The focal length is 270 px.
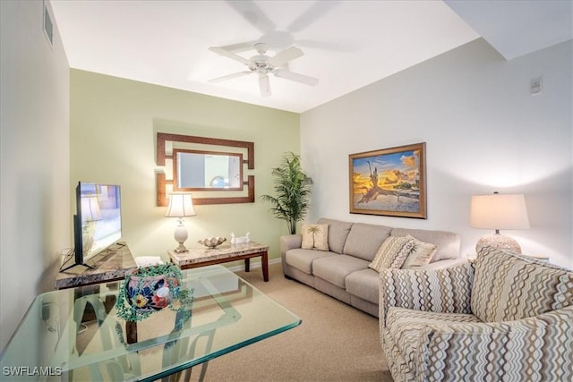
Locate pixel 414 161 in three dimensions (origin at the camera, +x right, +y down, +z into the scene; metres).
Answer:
(1.56, -0.36, 3.21)

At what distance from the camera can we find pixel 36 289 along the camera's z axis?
1724 millimetres

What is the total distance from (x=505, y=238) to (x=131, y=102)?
444 centimetres

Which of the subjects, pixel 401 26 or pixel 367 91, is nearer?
pixel 401 26

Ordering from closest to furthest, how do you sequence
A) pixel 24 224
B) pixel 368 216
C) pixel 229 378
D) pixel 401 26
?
pixel 24 224 < pixel 229 378 < pixel 401 26 < pixel 368 216

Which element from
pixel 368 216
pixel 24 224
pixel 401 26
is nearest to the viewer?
pixel 24 224

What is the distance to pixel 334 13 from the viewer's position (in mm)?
2240

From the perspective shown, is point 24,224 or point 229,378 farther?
point 229,378

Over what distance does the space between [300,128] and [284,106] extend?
0.57 metres

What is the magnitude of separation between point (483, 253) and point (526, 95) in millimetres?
1633

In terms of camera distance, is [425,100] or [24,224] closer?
[24,224]

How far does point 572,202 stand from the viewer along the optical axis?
212cm

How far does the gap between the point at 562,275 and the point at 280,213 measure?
12.1 feet

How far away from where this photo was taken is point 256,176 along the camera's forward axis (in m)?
4.53

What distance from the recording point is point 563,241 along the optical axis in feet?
7.13

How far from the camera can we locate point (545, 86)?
2262 millimetres

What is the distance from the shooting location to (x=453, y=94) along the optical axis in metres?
2.88

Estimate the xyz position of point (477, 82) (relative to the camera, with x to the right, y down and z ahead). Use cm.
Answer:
(194, -110, 269)

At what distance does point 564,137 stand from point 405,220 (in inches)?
64.0

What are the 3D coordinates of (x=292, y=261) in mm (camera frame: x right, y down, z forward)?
(80, 974, 3650)

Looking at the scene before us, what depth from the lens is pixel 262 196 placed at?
4.57 meters

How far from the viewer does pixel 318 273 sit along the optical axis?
321 cm

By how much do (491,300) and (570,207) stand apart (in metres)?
1.34
